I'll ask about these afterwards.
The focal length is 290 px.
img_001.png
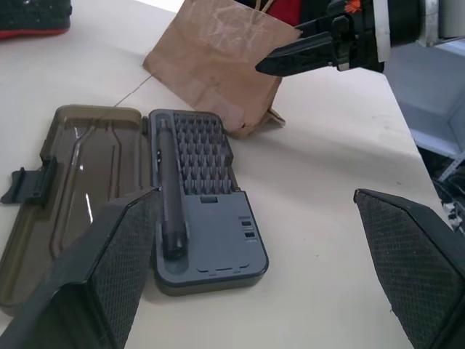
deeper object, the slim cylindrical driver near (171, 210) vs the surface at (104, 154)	surface at (104, 154)
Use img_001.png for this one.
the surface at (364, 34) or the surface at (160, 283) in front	surface at (160, 283)
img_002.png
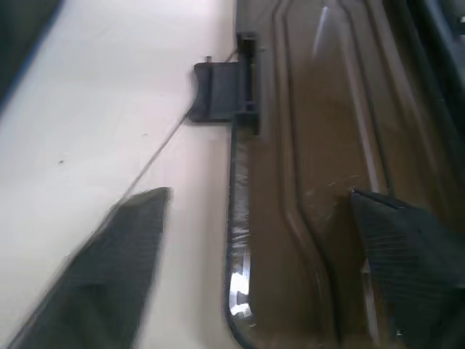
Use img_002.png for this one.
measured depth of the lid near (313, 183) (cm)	11
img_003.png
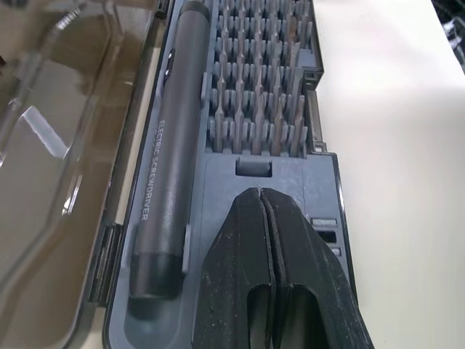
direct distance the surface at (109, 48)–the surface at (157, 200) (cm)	11
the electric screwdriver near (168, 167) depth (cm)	10
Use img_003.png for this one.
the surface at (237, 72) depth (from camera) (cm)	13
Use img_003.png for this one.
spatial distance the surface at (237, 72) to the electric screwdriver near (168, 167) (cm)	6
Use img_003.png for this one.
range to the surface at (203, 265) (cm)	7
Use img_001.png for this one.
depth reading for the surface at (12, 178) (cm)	23
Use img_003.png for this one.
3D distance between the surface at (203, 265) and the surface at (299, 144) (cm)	7
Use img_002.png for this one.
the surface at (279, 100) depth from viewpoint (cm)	12
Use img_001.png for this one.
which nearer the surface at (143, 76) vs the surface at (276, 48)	surface at (276, 48)
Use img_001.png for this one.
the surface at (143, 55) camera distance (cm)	44
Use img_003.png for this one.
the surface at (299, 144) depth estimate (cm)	12
